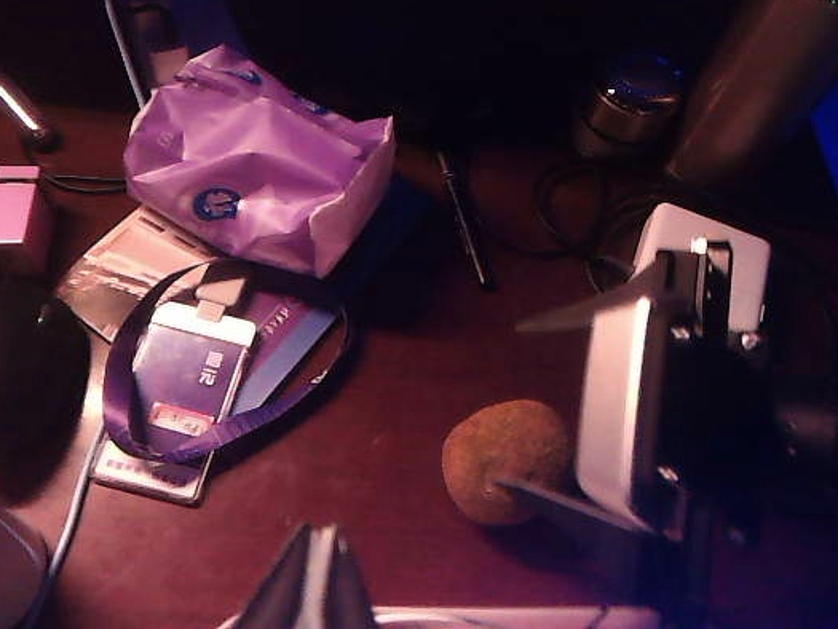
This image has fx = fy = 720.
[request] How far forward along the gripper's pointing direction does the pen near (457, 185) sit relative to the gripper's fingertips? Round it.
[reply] 16 inches from the fingertips.
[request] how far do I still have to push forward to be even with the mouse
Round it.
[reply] Something like 9 inches.
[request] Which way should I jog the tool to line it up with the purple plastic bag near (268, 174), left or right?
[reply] I'm going with left.
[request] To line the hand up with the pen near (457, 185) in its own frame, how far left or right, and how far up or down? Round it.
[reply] In the tool frame, pointing the fingers straight at the pen near (457, 185) calls for a shift of 2 inches to the right and 5 inches down.
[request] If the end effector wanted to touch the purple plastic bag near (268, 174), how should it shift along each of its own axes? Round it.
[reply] Shift 2 inches to the left, 3 inches down and 12 inches forward.
